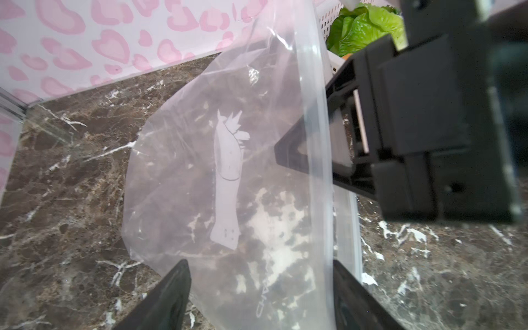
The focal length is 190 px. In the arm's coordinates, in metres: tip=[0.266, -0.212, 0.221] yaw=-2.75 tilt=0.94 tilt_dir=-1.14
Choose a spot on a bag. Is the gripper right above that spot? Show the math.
Bag: pixel (259, 275)
Where the gripper would land: (262, 267)
Gap right in the image: about -0.004 m
Gap up in the image: about -0.010 m
Image right, in the arm's axes = (cos(yaw), sin(yaw)) = (cos(-2.75), sin(-2.75)) = (-0.924, -0.382)
Image up, in the arm's axes = (-sin(yaw), cos(yaw)) = (0.382, -0.924)
Move = gap right * image right + gap up * image up = -0.004 * (-0.924, -0.382) + (-0.010) * (0.382, -0.924) = (0.000, 0.011) m
Goal = tip + move = (0.266, -0.212) + (0.000, 0.011) = (0.266, -0.201) m
Length of the move = sqrt(0.000^2 + 0.011^2) = 0.011 m
Lined up (within 0.02 m)? 0.011 < 0.02, so yes
